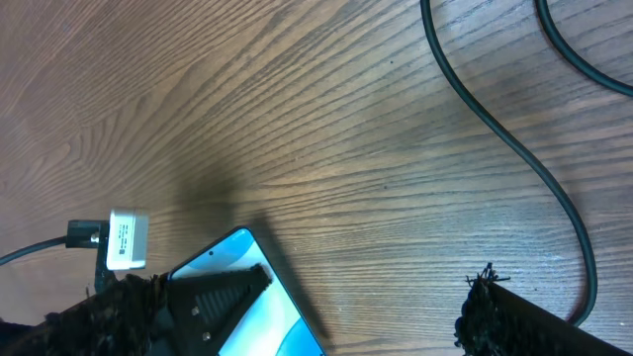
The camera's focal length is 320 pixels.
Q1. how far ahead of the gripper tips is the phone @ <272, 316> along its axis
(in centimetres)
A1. About 13.0 centimetres.

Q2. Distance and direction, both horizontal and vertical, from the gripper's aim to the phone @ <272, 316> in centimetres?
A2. 3.6 centimetres to the left; 15.5 centimetres down.

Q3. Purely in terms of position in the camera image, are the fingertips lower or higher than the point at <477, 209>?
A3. Lower.

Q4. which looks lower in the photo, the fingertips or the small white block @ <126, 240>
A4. The fingertips.

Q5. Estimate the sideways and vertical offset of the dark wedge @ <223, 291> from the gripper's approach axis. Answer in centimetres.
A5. 6.9 centimetres to the left; 10.9 centimetres down.

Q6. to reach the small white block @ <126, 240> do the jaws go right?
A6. No.

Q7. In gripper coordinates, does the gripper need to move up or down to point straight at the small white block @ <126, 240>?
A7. Down.

